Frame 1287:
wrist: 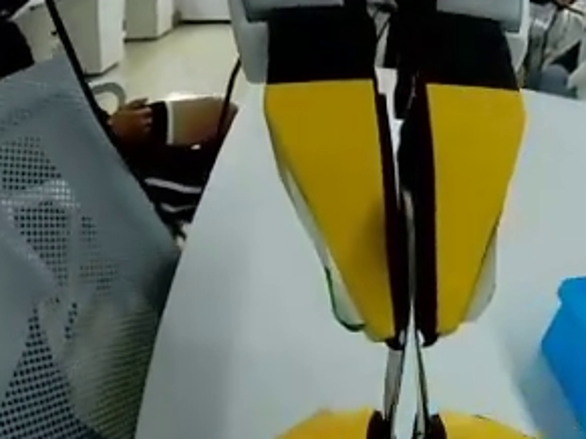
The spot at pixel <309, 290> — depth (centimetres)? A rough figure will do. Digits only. 27
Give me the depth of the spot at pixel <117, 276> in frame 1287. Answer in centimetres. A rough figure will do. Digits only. 27
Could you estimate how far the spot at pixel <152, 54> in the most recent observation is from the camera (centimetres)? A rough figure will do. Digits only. 335
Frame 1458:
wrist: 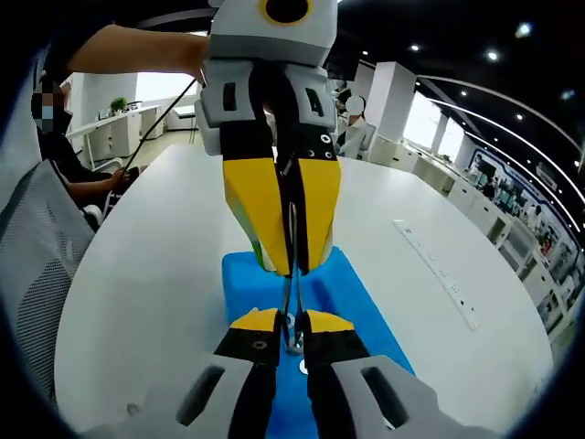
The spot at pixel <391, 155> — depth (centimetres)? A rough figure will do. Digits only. 341
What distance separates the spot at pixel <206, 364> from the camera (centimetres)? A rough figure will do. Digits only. 5
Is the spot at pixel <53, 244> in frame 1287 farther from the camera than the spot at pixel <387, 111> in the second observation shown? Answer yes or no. No
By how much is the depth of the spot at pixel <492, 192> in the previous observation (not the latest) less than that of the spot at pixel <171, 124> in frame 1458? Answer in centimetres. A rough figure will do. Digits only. 327
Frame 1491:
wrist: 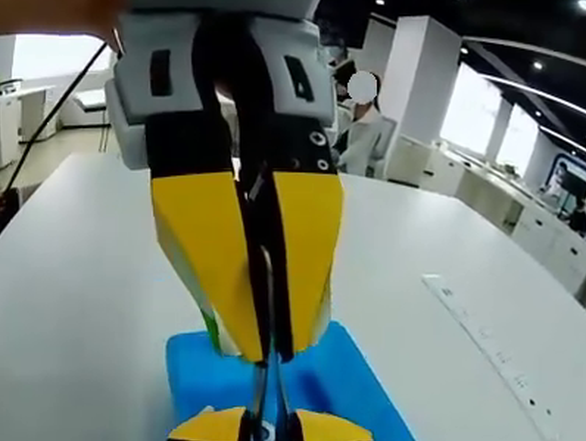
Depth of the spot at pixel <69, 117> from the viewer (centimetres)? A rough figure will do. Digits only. 344
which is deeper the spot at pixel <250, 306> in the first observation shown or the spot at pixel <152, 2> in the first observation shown spot at pixel <152, 2> in the first observation shown
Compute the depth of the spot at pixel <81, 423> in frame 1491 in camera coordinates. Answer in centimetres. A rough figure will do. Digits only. 13
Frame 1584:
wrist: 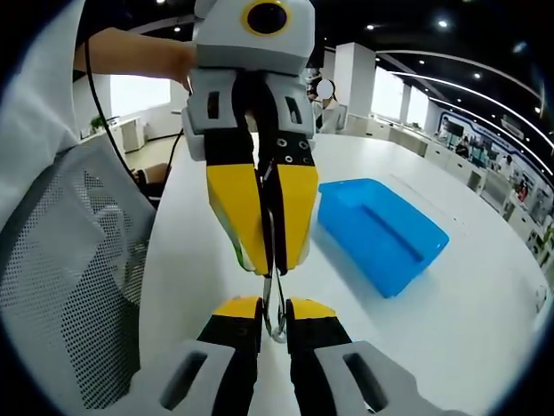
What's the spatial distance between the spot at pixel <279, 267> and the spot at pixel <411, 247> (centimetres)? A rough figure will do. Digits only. 24
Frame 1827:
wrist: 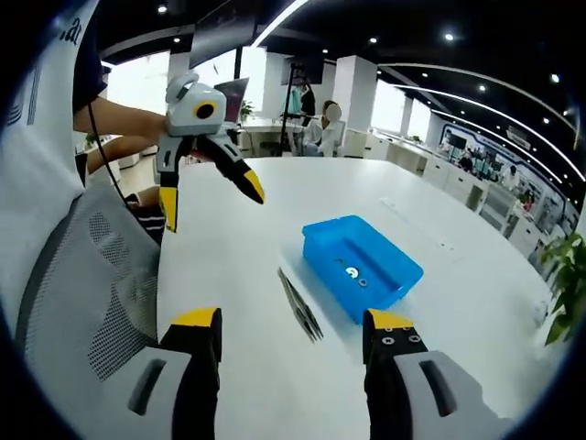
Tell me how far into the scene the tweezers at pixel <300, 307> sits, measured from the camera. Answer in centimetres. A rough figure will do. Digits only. 24
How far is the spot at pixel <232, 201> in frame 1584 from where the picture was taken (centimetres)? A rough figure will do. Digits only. 7
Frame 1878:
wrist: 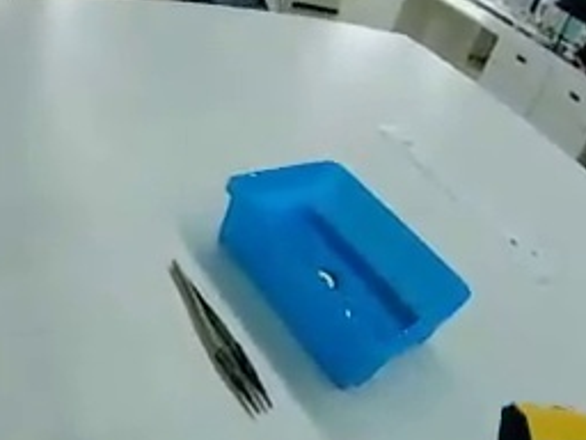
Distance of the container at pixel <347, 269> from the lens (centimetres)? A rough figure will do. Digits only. 40
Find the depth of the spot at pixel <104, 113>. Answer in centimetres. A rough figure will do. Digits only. 45
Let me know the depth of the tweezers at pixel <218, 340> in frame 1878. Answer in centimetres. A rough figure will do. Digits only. 30
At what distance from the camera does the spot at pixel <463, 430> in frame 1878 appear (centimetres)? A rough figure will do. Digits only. 31
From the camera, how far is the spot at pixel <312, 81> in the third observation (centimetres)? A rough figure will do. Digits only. 11
